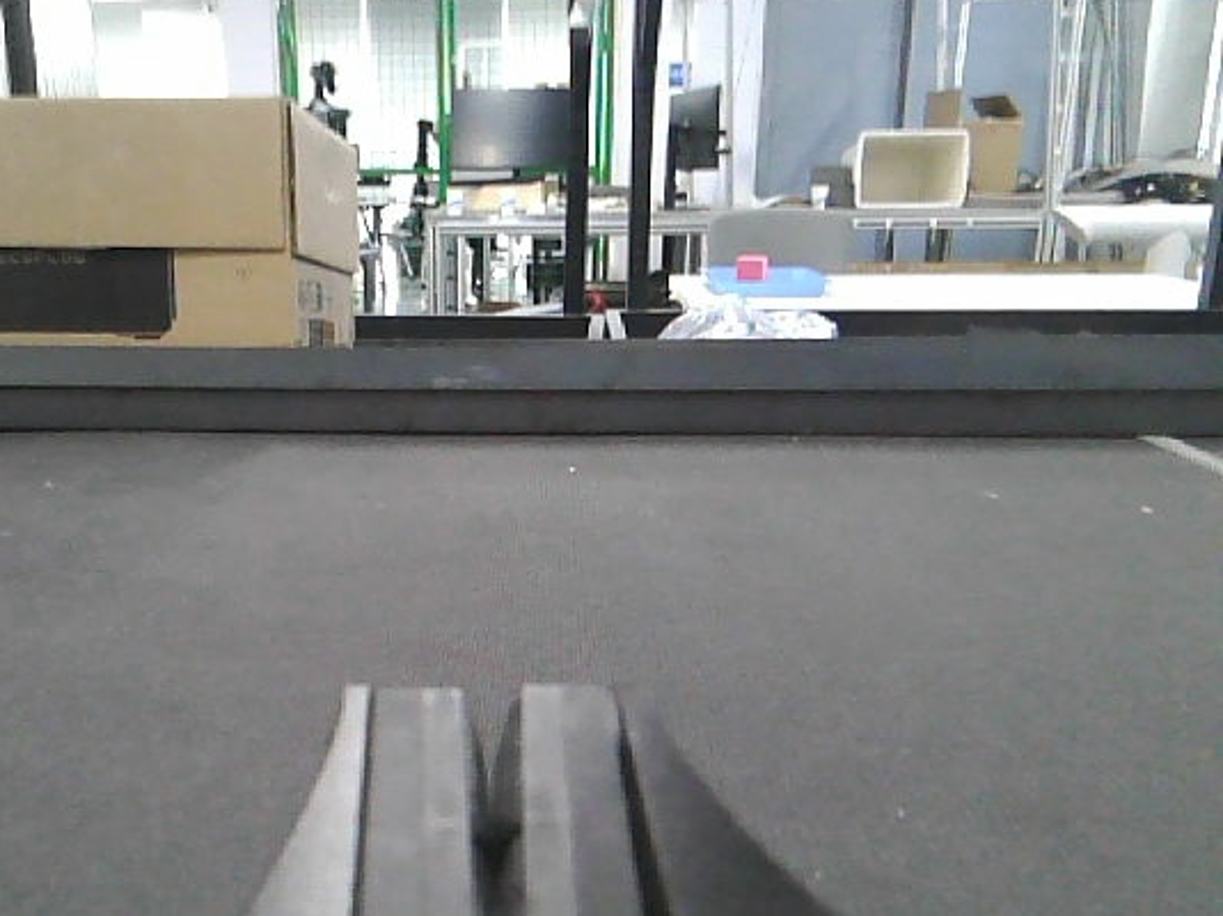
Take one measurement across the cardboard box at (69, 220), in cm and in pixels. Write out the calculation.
Physical size ≈ 20.8 cm
Edges: (69, 101), (69, 342)
Size in the image = 342 - 101 = 241 px
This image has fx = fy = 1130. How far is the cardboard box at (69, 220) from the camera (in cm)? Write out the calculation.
Distance = focal length · physical size / size in the image = 1130 · 20.8 / 241 = 97.5 cm
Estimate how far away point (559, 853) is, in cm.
8.8
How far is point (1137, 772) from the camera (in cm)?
44.3
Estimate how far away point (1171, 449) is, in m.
0.895
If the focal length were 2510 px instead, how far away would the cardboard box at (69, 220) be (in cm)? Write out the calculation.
Distance = focal length · physical size / size in the image = 2510 · 20.8 / 241 = 216.6 cm
